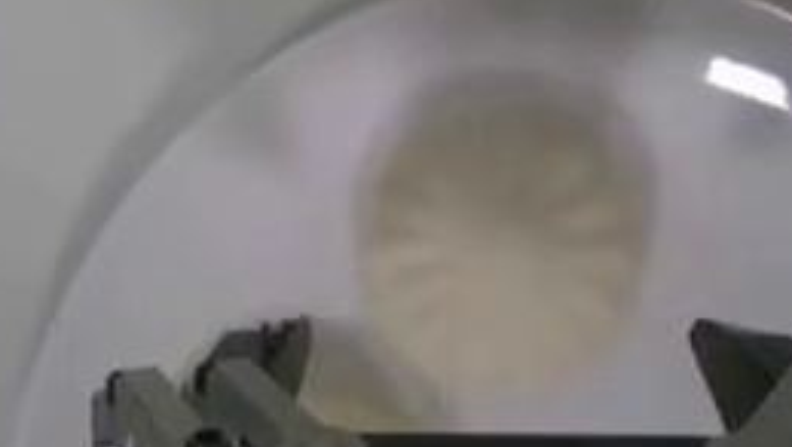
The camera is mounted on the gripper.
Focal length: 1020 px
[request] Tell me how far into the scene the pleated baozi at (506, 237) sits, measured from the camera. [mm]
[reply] About 295 millimeters from the camera.
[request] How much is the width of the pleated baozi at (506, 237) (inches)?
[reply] That'd be about 3.4 inches.
